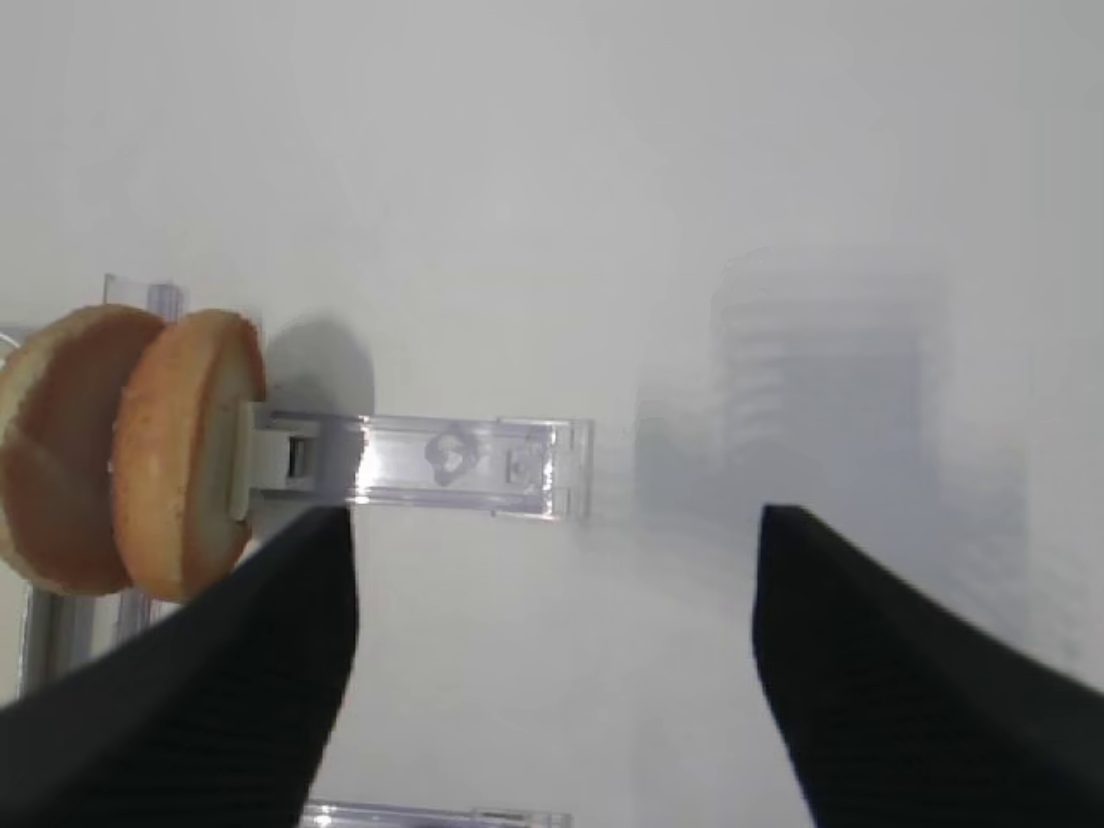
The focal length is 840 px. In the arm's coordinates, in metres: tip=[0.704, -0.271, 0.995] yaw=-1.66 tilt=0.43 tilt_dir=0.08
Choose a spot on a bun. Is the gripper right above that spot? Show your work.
Bun: at (178, 539)
Spot straight below the gripper: (589, 476)
Error right in the picture ≈ -0.115 m
Error up in the picture ≈ -0.013 m
Picture right, in the arm's axes = (cos(yaw), sin(yaw)) = (cos(-1.66), sin(-1.66)) = (-0.089, -0.996)
Picture up, in the arm's axes = (-sin(yaw), cos(yaw)) = (0.996, -0.089)
Move = error right × picture right + error up × picture up = -0.115 × (-0.089, -0.996) + (-0.013) × (0.996, -0.089) = (-0.003, 0.116) m
Target = tip + move = (0.704, -0.271) + (-0.003, 0.116) = (0.701, -0.155) m
Distance to move = √((-0.003)² + 0.116²) = 0.116 m
Lined up (within 0.02 m)? 0.116 ≥ 0.02, so no
